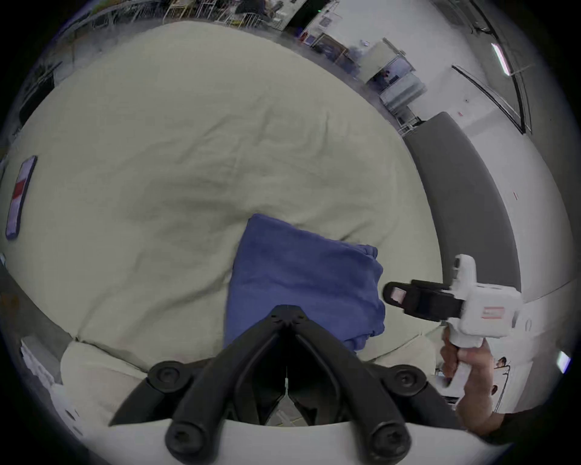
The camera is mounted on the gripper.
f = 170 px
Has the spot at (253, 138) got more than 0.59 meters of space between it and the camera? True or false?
False.
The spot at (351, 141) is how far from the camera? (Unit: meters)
Roughly 0.489 meters.
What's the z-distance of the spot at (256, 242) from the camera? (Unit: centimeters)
Roughly 23.2 centimeters.
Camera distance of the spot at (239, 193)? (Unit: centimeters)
Roughly 24.6 centimeters.
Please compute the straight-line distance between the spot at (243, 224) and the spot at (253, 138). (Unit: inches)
Roughly 6.9 inches.
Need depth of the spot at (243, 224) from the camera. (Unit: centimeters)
Roughly 23.6 centimeters.
